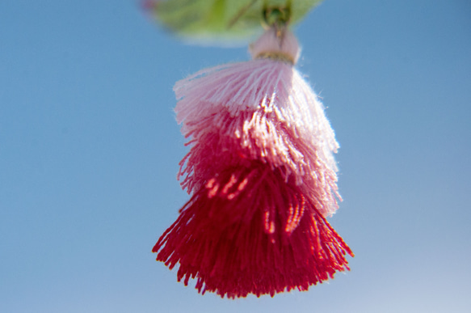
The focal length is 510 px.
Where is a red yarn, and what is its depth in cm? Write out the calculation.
Position in the image: (251, 235)
Edges: (166, 232), (345, 243)
Apparent size = sqrt((345 - 166)^2 + (243 - 232)^2) = 179 px
Real size ≈ 3.4 cm
Distance from the camera = focal length * real size / apparent size = 510 * 3.4 / 179 = 9.7 cm
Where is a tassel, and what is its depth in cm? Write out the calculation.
Position in the image: (254, 177)
Edges: (254, 293), (269, 29)
Apparent size = sqrt((269 - 254)^2 + (293 - 29)^2) = 264 px
Real size ≈ 5.2 cm
Distance from the camera = focal length * real size / apparent size = 510 * 5.2 / 264 = 10.0 cm
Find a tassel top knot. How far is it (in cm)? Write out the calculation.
Position in the image: (276, 46)
Edges: (250, 46), (299, 48)
Apparent size = sqrt((299 - 250)^2 + (48 - 46)^2) = 49 px
Real size ≈ 1.1 cm
Distance from the camera = focal length * real size / apparent size = 510 * 1.1 / 49 = 11.4 cm
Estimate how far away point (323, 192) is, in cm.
10.9
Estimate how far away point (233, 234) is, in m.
0.093
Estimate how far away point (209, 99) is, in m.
0.107
